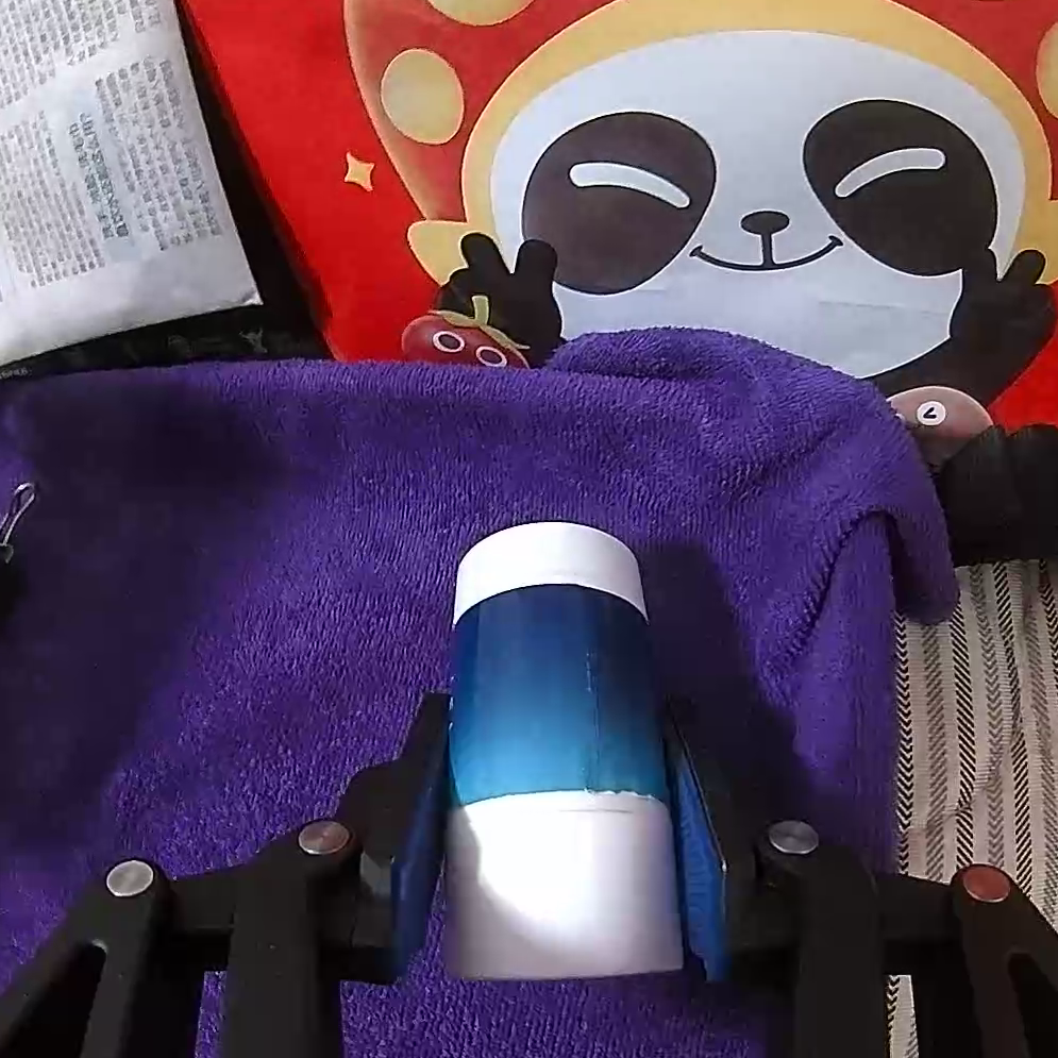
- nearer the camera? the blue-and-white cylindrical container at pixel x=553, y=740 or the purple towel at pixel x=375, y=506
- The blue-and-white cylindrical container is nearer the lens.
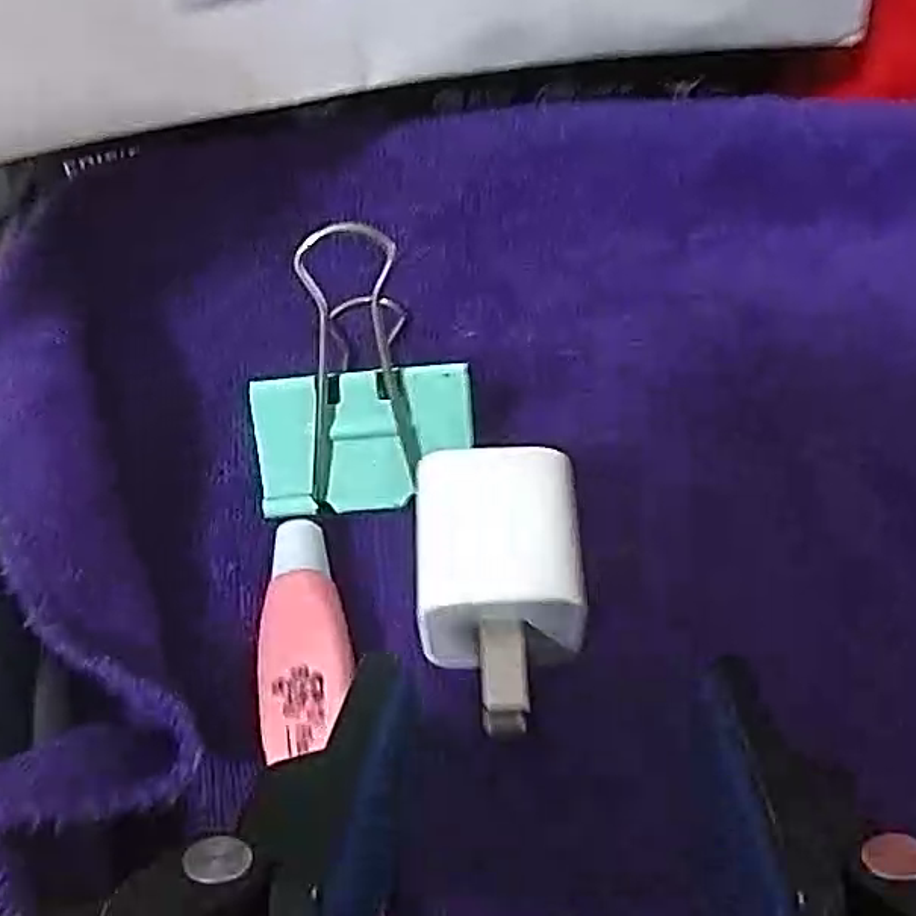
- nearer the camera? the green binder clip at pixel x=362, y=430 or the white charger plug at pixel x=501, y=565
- The white charger plug is nearer the lens.
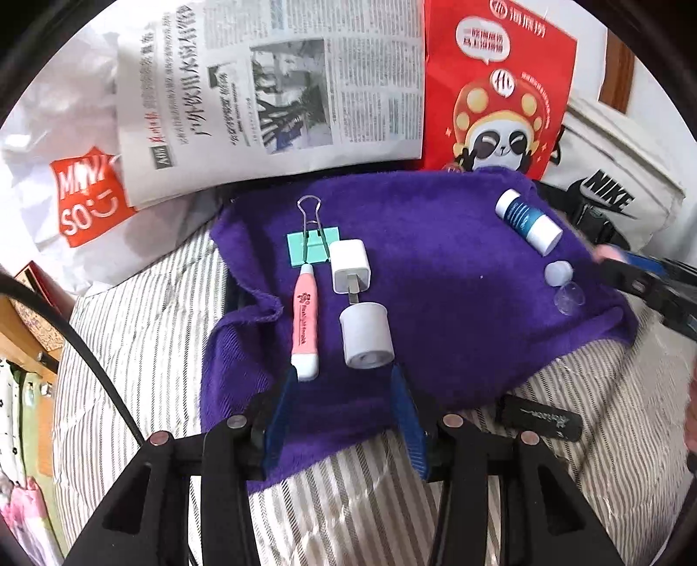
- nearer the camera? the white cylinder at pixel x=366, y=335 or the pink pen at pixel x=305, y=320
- The white cylinder is nearer the lens.
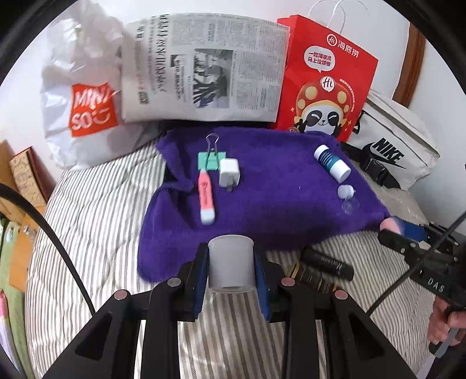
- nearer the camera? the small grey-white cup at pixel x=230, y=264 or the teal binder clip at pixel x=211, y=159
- The small grey-white cup is nearer the lens.
